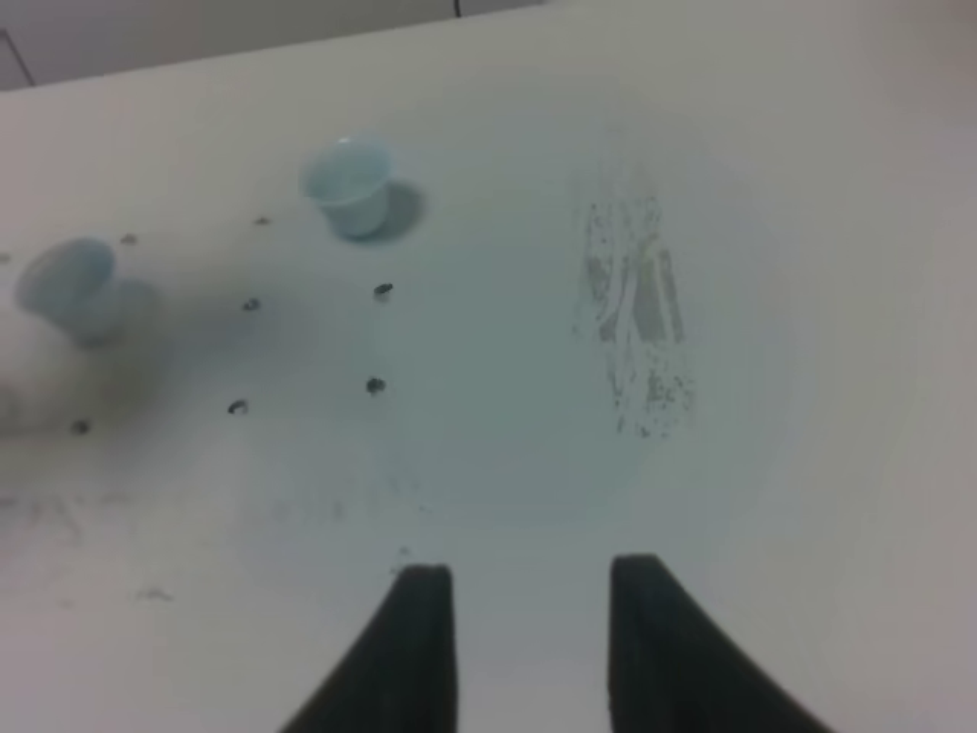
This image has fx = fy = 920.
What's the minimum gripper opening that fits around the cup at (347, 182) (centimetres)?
I'd estimate 4.9 centimetres.

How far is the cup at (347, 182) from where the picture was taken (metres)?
It's about 0.538 metres away.

